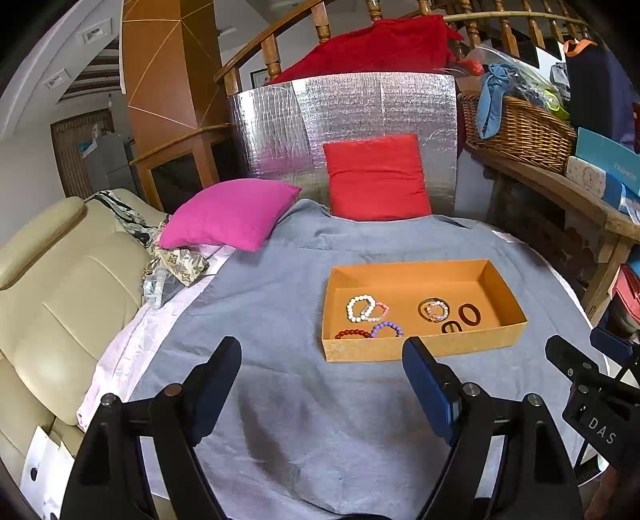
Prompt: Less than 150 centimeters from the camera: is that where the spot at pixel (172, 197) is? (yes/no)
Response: Yes.

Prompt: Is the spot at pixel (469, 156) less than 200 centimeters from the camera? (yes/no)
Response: Yes.

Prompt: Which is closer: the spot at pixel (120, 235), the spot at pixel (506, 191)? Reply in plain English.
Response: Looking at the spot at pixel (120, 235) and the spot at pixel (506, 191), what sits nearer the lens is the spot at pixel (120, 235).

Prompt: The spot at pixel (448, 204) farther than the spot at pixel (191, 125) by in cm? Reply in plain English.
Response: The difference in camera distance, the spot at pixel (448, 204) minus the spot at pixel (191, 125), is 30.0 centimeters.

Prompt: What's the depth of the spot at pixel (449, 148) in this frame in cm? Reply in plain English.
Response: The camera is separated from the spot at pixel (449, 148) by 88.3 centimeters.

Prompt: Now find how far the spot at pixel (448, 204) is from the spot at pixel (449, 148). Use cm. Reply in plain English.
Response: From the spot at pixel (449, 148) to the spot at pixel (448, 204) it is 28.3 centimeters.

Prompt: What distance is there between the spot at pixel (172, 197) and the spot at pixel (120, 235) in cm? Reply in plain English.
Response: The segment joining the spot at pixel (172, 197) and the spot at pixel (120, 235) has a length of 35.8 centimeters.

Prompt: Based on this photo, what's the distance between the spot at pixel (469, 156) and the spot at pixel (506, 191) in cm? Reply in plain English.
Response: Taking depth into account, the spot at pixel (469, 156) and the spot at pixel (506, 191) are 25.9 centimeters apart.

